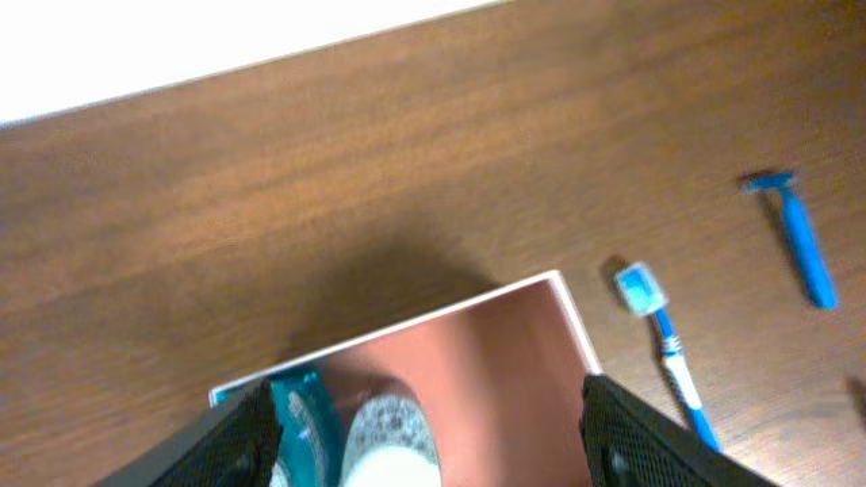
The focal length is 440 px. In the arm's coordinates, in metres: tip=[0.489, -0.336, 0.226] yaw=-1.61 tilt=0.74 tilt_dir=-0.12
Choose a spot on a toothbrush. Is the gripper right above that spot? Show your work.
Toothbrush: pixel (644, 296)
Spot straight below the gripper: (406, 378)
Error right in the image ≈ 0.178 m
Error up in the image ≈ 0.061 m
Image right, in the arm's axes = (cos(yaw), sin(yaw)) = (cos(-1.61), sin(-1.61)) = (-0.039, -0.999)
Image up, in the arm's axes = (-sin(yaw), cos(yaw)) = (0.999, -0.039)
Move = error right × image right + error up × image up = 0.178 × (-0.039, -0.999) + 0.061 × (0.999, -0.039) = (0.054, -0.180) m
New position = tip + move = (0.489, -0.336) + (0.054, -0.180) = (0.543, -0.516) m
Length of the move = √(0.054² + (-0.180)²) = 0.188 m
Lined up (within 0.02 m)? 0.188 ≥ 0.02, so no
